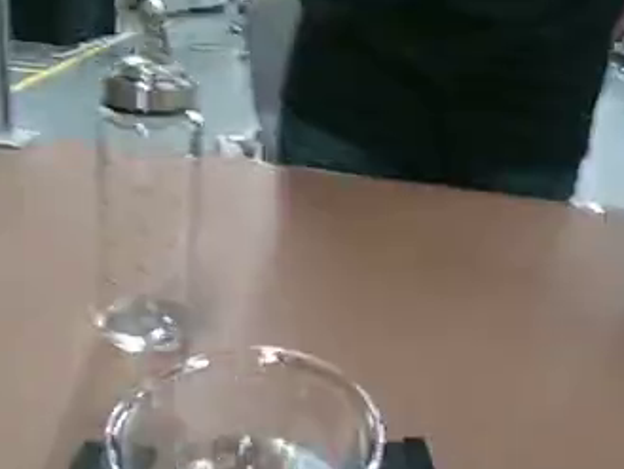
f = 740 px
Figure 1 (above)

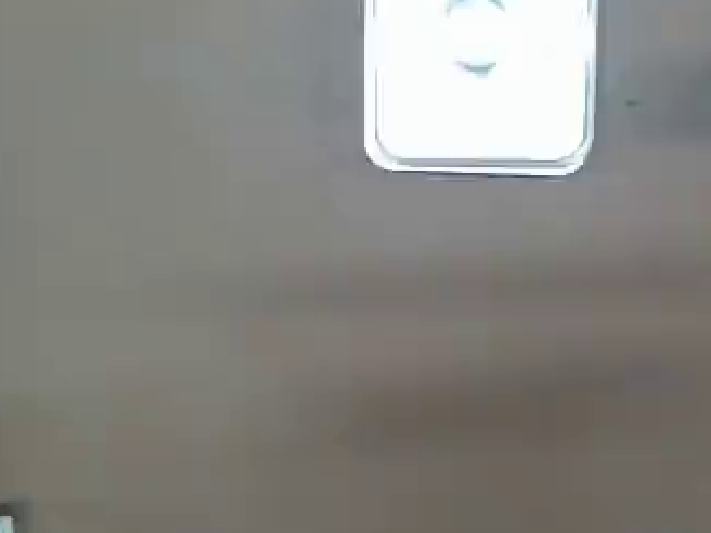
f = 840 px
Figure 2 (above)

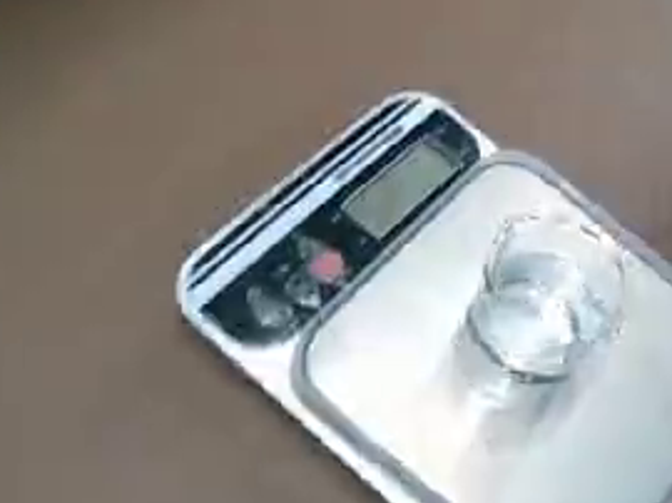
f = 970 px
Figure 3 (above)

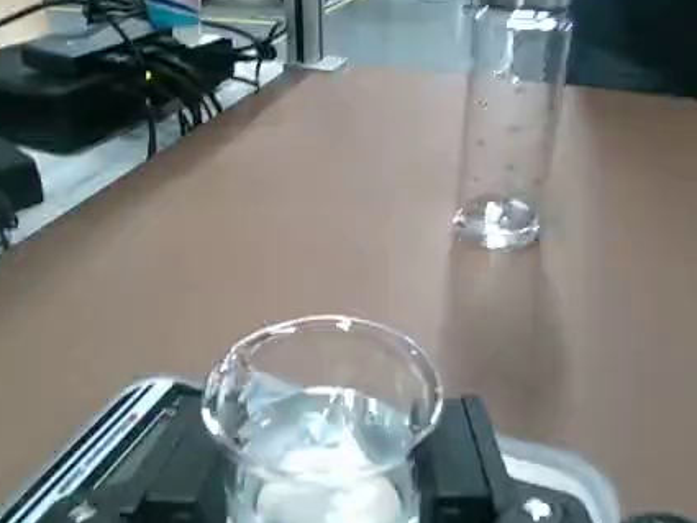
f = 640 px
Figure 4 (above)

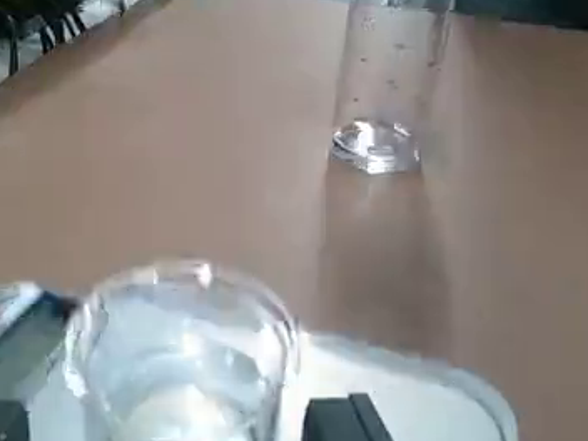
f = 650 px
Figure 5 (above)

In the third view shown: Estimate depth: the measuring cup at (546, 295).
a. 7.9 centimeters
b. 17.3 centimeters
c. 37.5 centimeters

c.

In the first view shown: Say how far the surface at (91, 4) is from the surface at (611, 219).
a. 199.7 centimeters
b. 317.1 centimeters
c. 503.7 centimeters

c.

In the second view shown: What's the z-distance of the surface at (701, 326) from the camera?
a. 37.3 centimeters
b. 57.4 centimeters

b.

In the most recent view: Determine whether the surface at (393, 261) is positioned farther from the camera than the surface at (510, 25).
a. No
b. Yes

a.

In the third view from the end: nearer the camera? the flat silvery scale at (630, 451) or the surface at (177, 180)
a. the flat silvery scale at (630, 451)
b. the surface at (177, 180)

a.

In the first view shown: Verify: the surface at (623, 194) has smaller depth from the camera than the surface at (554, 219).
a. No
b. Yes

a.

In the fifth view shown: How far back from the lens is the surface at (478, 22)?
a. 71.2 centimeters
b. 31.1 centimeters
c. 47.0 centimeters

a.

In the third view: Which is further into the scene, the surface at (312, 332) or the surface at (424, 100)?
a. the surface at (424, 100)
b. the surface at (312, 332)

a.

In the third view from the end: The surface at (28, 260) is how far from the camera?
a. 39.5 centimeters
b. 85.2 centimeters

a.

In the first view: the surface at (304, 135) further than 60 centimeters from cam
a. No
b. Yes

b.

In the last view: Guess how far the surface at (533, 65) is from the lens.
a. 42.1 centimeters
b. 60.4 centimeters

b.

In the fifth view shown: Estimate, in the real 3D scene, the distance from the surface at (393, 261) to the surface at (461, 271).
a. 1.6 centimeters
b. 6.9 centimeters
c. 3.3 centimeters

c.

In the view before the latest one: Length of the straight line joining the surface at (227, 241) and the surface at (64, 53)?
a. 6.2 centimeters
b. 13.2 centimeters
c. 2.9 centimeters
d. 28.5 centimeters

d.

